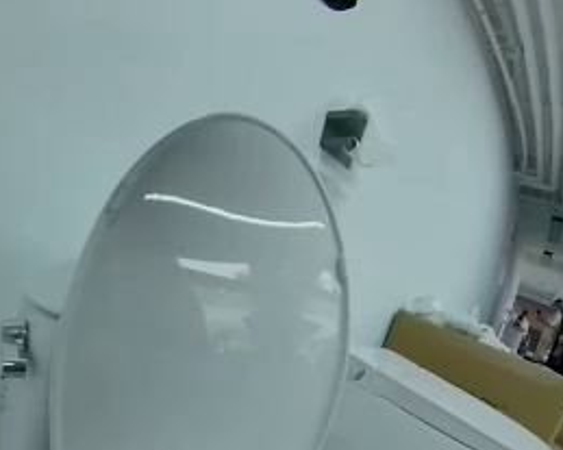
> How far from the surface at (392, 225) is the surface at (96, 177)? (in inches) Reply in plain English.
The real-world distance between the surface at (96, 177) and the surface at (392, 225) is approximately 43.7 in.
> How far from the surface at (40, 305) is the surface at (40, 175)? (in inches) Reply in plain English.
The real-world distance between the surface at (40, 175) and the surface at (40, 305) is approximately 12.7 in.
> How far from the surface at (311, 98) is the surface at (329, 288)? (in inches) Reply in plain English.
The real-world distance between the surface at (329, 288) and the surface at (311, 98) is approximately 25.3 in.
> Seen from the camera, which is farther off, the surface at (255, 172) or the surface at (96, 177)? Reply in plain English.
Checking the surface at (255, 172) against the surface at (96, 177), the farther from the camera turns out to be the surface at (96, 177).
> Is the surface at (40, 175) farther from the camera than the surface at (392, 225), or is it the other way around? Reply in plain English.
In this photo, of the surface at (40, 175) and the surface at (392, 225), the more distant one is the surface at (392, 225).
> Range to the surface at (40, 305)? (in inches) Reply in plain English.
By my estimate, the surface at (40, 305) is 8.7 in from the camera.
